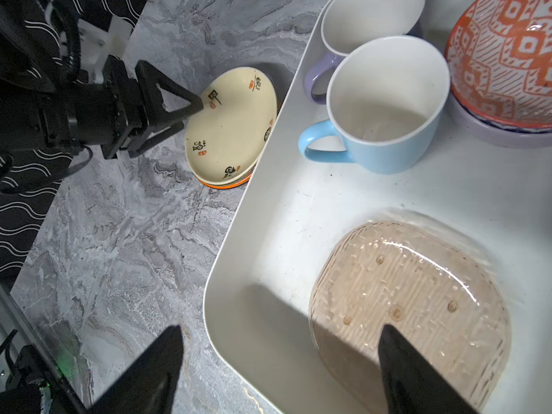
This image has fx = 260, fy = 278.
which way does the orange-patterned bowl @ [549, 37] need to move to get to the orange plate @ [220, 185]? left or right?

Left

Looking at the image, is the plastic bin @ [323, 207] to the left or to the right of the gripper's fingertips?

Right

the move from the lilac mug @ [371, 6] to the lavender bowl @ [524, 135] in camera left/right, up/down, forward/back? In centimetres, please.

Right by 8.1 cm, down by 13.0 cm, back by 7.0 cm

